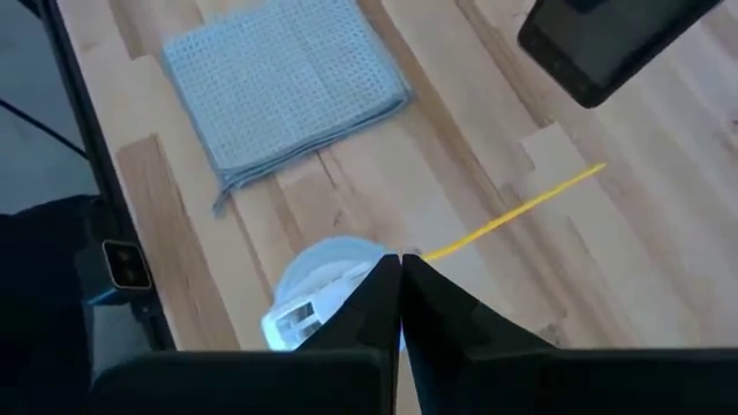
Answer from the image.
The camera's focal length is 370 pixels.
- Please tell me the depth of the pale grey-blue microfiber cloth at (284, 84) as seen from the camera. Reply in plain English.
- Around 369 mm.
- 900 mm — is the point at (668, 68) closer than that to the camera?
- Yes
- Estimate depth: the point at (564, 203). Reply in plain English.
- Roughly 331 mm from the viewpoint.
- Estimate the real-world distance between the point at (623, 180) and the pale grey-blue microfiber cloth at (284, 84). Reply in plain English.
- roughly 325 mm
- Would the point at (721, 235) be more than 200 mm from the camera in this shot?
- Yes
